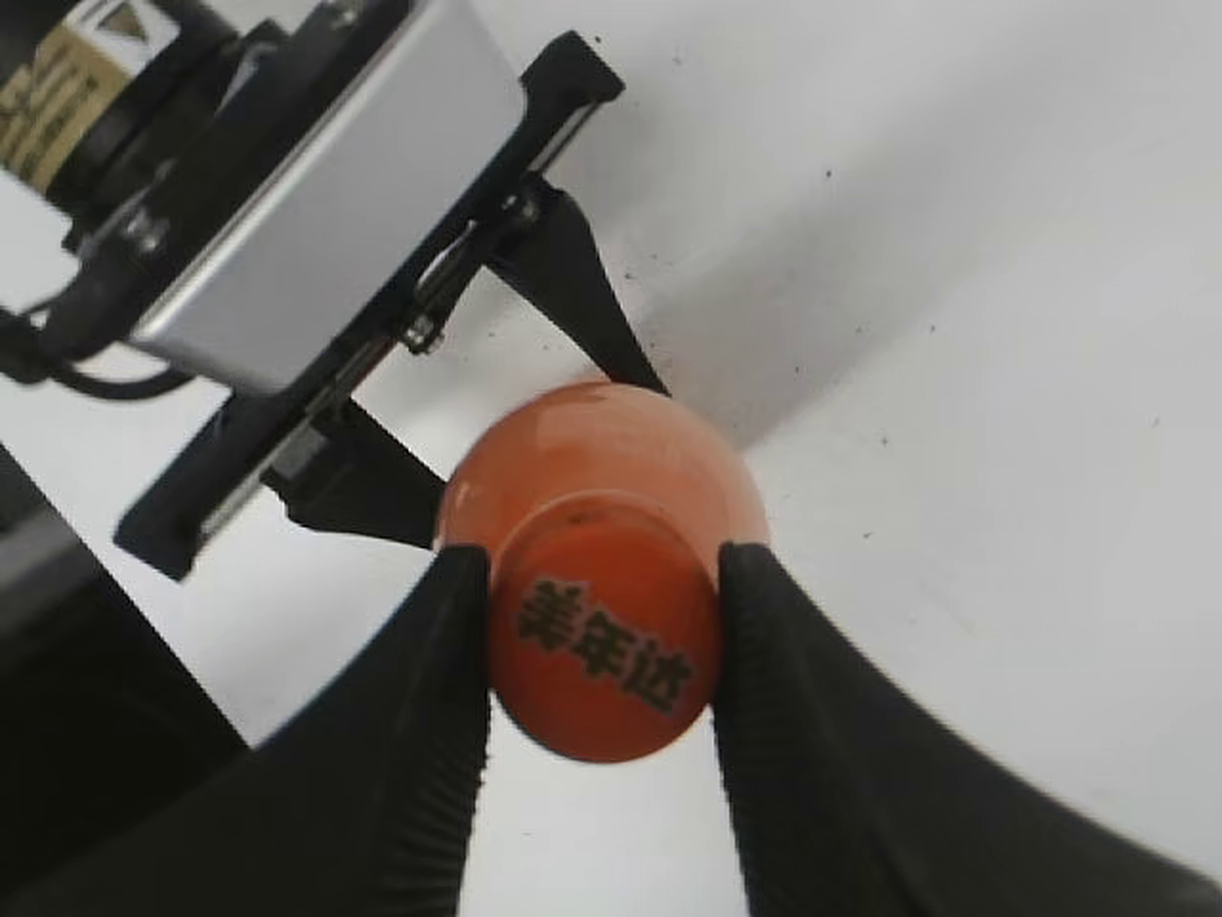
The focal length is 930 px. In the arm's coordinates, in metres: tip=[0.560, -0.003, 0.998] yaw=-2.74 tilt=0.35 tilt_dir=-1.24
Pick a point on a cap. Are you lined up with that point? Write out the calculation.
Cap: at (602, 648)
Going straight down, the gripper lands at: (605, 620)
Offset right in the image ≈ 0.000 m
Offset up in the image ≈ -0.001 m
Image right, in the arm's axes = (cos(yaw), sin(yaw)) = (cos(-2.74), sin(-2.74)) = (-0.920, -0.391)
Image up, in the arm's axes = (-sin(yaw), cos(yaw)) = (0.391, -0.920)
Move = offset right × image right + offset up × image up = 0.000 × (-0.920, -0.391) + (-0.001) × (0.391, -0.920) = (0.000, 0.001) m
New position = tip + move = (0.560, -0.003) + (0.000, 0.001) = (0.560, -0.002) m
Length of the move = √(0.000² + 0.001²) = 0.001 m
Lined up (within 0.02 m)? 0.001 < 0.02, so yes
